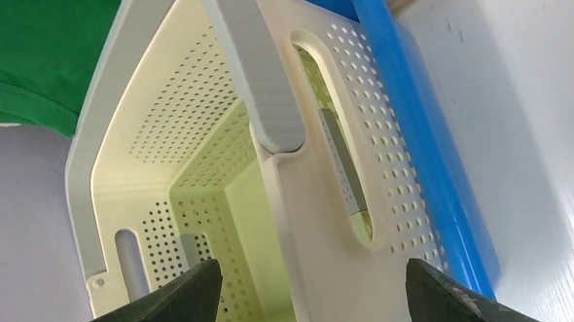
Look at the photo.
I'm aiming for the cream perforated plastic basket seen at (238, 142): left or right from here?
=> left
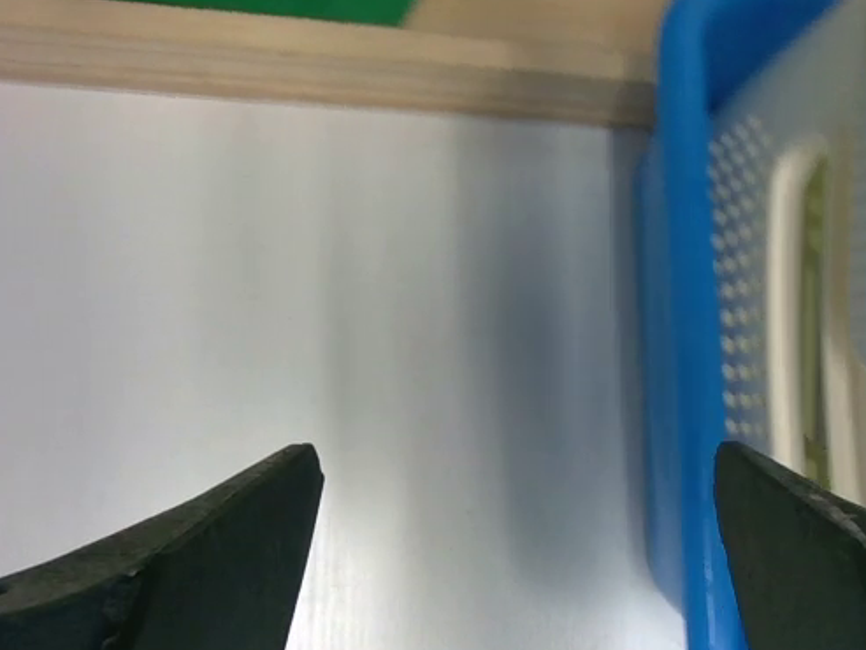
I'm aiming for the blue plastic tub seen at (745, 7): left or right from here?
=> right
